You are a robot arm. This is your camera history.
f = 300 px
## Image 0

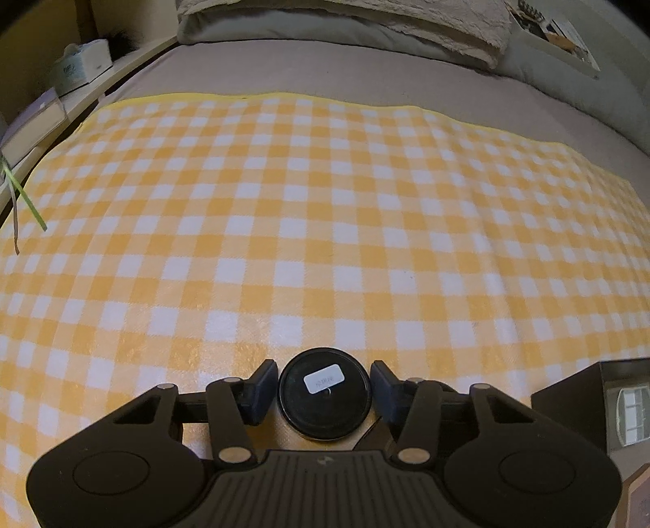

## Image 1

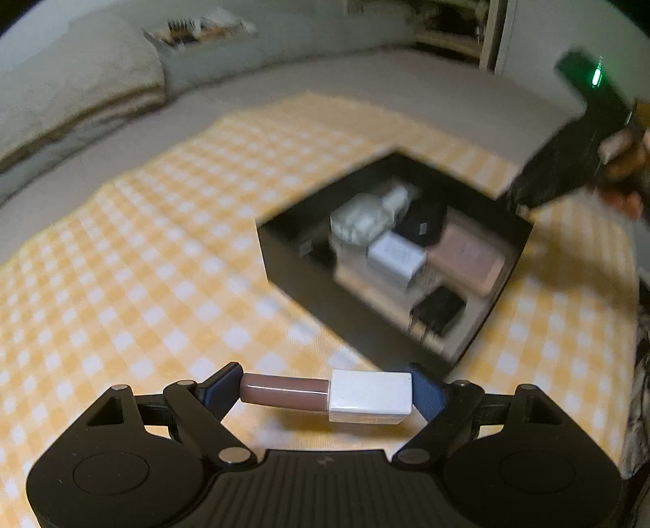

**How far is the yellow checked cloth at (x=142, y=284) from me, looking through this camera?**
273 mm

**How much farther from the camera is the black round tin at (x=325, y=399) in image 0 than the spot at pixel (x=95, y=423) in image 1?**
77 mm

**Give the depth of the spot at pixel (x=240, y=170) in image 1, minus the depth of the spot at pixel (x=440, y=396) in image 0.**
306 mm

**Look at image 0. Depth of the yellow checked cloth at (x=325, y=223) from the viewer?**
223 mm

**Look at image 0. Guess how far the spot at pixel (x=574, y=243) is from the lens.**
237 mm

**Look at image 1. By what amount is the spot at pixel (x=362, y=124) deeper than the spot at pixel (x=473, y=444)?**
444 mm

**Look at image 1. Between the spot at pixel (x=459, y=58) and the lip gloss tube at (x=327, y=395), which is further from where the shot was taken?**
the spot at pixel (x=459, y=58)

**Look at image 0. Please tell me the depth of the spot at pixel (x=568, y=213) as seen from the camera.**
258 mm

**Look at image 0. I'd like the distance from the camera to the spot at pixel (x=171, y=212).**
212 mm

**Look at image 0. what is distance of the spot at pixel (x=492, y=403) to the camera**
84 mm

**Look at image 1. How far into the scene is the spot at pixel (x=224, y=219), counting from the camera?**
334 mm

